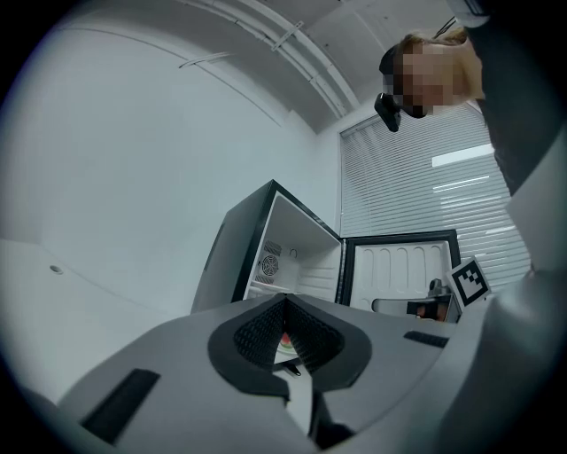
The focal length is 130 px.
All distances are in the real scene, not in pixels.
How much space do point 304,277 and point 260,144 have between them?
84.9 centimetres

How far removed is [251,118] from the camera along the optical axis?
2.608ft

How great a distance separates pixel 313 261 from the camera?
60.0 cm

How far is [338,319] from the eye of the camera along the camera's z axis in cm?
6.3

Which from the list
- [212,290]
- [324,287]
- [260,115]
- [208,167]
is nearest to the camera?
[212,290]

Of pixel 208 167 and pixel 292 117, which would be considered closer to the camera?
pixel 208 167

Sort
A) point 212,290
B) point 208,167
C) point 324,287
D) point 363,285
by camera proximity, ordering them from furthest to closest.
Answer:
1. point 208,167
2. point 324,287
3. point 363,285
4. point 212,290

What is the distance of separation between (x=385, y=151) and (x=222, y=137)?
3.321 ft

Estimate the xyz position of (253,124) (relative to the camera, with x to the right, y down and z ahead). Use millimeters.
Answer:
(-210, -730, 800)

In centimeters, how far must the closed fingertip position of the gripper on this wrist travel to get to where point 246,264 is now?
16.4

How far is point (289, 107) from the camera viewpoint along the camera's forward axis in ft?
3.870

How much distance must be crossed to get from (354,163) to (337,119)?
3.016ft

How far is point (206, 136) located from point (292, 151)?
0.668 metres

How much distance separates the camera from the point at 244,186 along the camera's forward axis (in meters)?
0.675

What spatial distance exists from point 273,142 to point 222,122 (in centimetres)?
38.0

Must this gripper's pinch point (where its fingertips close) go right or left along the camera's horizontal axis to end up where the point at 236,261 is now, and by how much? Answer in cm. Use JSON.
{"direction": "left", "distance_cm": 11.0}

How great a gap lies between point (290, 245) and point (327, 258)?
0.179 m

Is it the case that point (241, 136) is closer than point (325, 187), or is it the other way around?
point (241, 136)

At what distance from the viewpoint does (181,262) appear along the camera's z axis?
0.435 meters

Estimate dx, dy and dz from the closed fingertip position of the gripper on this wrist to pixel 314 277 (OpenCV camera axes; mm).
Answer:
(125, 167, 447)

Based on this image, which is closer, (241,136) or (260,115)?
(241,136)

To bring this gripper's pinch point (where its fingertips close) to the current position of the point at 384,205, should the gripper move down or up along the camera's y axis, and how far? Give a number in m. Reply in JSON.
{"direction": "up", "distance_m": 0.166}

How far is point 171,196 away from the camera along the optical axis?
17.52 inches

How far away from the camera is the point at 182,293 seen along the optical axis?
41.2 centimetres

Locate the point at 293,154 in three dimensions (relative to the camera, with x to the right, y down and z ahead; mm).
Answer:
(83, -595, 1011)

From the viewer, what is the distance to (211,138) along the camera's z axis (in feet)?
1.927

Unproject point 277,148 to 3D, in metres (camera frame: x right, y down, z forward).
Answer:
(-0.042, -0.583, 0.902)
